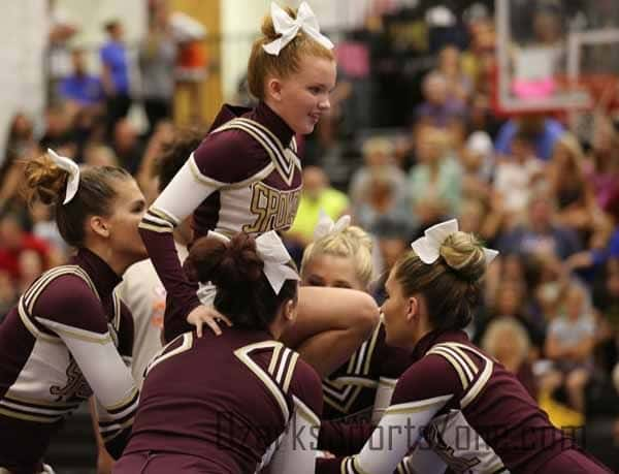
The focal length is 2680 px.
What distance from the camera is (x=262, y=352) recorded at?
6.66 m

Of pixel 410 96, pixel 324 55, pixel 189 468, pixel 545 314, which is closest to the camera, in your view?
pixel 189 468

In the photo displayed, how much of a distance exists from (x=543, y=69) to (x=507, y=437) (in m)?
14.6

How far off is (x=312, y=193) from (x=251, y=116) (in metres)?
9.71

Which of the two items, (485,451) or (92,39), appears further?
(92,39)

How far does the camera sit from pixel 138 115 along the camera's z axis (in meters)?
25.4

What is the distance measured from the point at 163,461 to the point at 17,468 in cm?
133

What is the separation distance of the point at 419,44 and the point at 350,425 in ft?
52.4

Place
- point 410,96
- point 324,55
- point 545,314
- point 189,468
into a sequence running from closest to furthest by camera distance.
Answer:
1. point 189,468
2. point 324,55
3. point 545,314
4. point 410,96

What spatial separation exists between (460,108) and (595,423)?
22.2ft

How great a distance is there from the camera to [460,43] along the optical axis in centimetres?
2298

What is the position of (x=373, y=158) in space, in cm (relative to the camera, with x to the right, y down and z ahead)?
(43, -52, 1786)

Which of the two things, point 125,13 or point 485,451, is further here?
point 125,13

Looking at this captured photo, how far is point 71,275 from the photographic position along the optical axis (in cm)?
738

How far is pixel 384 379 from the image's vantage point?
7.97 meters

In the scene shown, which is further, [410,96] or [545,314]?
[410,96]

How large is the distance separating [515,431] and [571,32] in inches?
566

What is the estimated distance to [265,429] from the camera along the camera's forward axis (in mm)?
6568

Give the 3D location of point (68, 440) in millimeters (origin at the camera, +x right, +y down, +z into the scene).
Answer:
(-1370, 1156, 15251)

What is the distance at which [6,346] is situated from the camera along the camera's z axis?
748 centimetres

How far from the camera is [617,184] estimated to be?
16.6 m

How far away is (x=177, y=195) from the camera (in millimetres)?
7299

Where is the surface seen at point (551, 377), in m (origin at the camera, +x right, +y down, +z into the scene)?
(1.27, 0.73, 14.03)
